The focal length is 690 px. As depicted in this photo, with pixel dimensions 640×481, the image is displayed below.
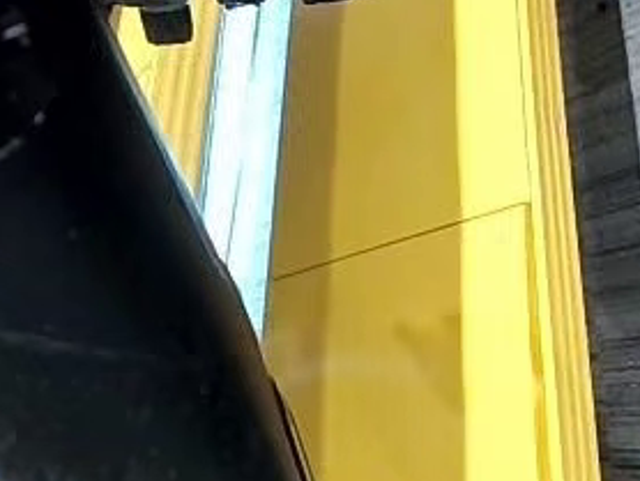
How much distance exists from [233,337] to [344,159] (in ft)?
2.750

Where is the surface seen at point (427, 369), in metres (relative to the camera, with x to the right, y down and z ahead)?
(0.097, 0.118, 0.724)

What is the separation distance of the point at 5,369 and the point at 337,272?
807mm

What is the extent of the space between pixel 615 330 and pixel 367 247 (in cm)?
25.5

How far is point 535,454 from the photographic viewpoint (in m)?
0.619

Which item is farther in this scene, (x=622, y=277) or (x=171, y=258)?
(x=622, y=277)

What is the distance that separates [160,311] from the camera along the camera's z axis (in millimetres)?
62

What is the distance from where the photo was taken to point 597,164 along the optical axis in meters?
0.861

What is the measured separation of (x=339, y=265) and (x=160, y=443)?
2.615ft

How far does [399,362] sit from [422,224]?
143 millimetres

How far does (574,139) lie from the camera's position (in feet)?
2.908

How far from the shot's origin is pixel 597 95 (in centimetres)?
87.4

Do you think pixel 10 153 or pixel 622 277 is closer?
pixel 10 153

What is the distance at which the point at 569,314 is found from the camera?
65.5 cm

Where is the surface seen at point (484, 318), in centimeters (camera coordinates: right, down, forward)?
(14.1, 6.5, 68.5)

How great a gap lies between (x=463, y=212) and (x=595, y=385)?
23.8 cm

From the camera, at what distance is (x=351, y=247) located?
851 millimetres

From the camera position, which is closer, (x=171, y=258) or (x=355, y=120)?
(x=171, y=258)

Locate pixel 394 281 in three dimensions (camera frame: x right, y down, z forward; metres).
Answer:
(0.075, 0.039, 0.783)

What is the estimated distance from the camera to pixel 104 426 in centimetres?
6.4

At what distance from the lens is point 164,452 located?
6.8cm
